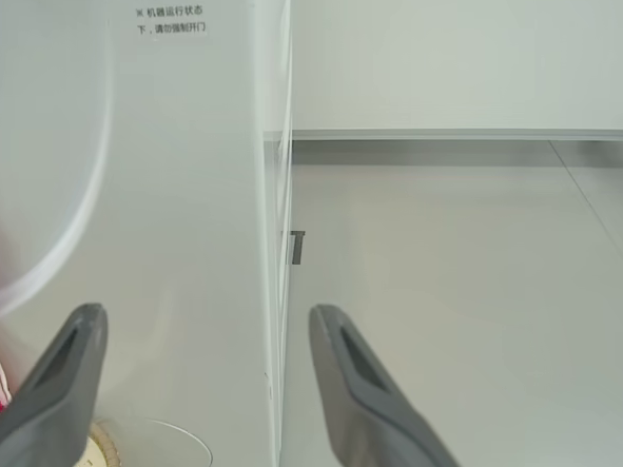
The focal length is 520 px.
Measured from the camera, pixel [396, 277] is 70 cm away.
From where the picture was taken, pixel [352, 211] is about 81 cm away.
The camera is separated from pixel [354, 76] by 81 cm.
